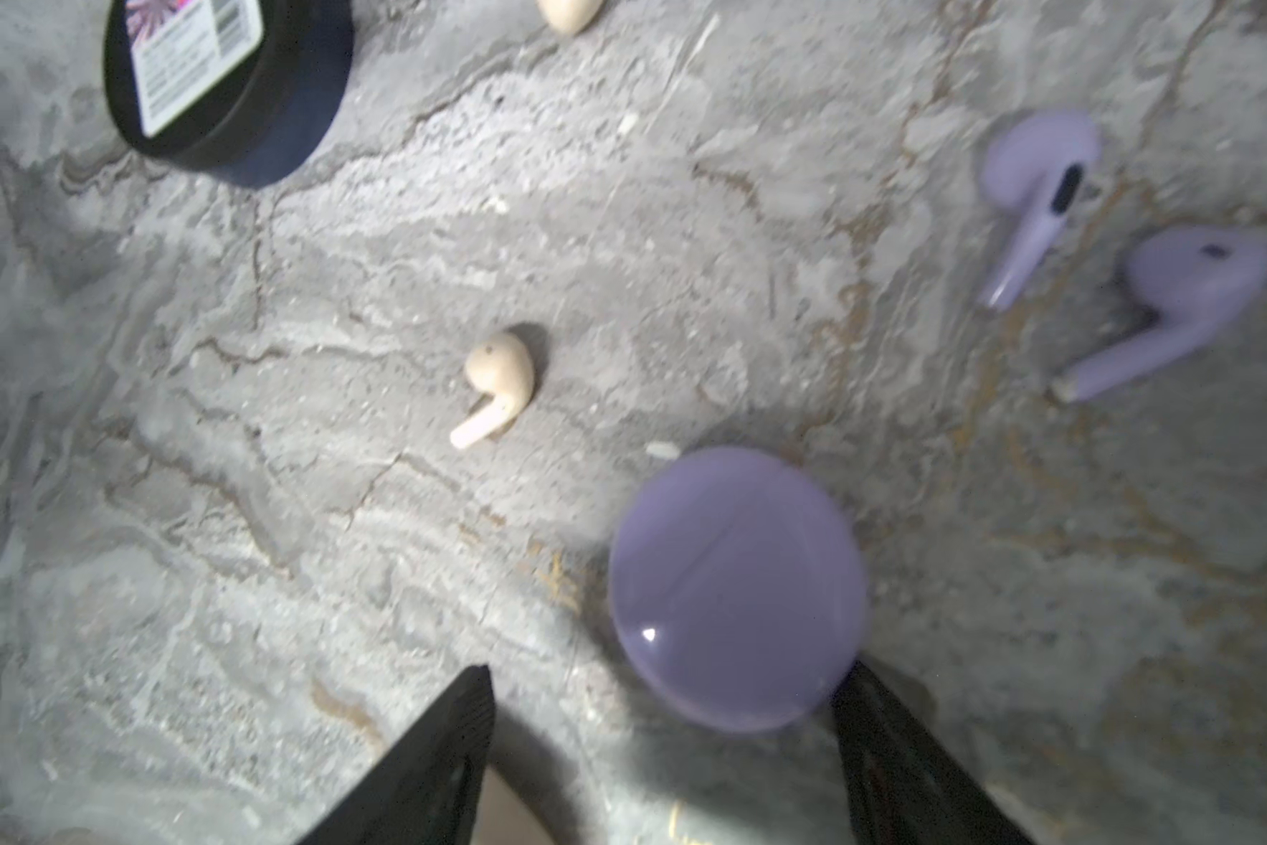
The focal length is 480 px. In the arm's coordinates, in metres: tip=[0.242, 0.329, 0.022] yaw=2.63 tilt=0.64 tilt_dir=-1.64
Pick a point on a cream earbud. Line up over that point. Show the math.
Cream earbud: pixel (495, 384)
Where the gripper would land: (670, 695)
Offset right in the image ≈ -0.045 m
Offset up in the image ≈ 0.061 m
Image right, in the arm's axes = (cos(yaw), sin(yaw)) = (cos(2.63), sin(2.63)) = (-0.872, 0.490)
Image up, in the arm's axes = (-sin(yaw), cos(yaw)) = (-0.490, -0.872)
Move = offset right × image right + offset up × image up = -0.045 × (-0.872, 0.490) + 0.061 × (-0.490, -0.872) = (0.009, -0.075) m
Goal = tip + move = (0.242, 0.329) + (0.009, -0.075) = (0.251, 0.254) m
Length of the move = √(0.009² + (-0.075)²) = 0.076 m
Lined up to begin with (within 0.02 m)? 0.076 ≥ 0.02, so no
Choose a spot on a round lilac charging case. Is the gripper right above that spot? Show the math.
Round lilac charging case: pixel (739, 587)
Where the gripper would land: (670, 695)
Offset right in the image ≈ 0.014 m
Offset up in the image ≈ 0.022 m
Image right, in the arm's axes = (cos(yaw), sin(yaw)) = (cos(2.63), sin(2.63)) = (-0.872, 0.490)
Image up, in the arm's axes = (-sin(yaw), cos(yaw)) = (-0.490, -0.872)
Move = offset right × image right + offset up × image up = 0.014 × (-0.872, 0.490) + 0.022 × (-0.490, -0.872) = (-0.023, -0.012) m
Goal = tip + move = (0.242, 0.329) + (-0.023, -0.012) = (0.219, 0.317) m
Length of the move = √((-0.023)² + (-0.012)²) = 0.026 m
Lined up (within 0.02 m)? 0.026 ≥ 0.02, so no
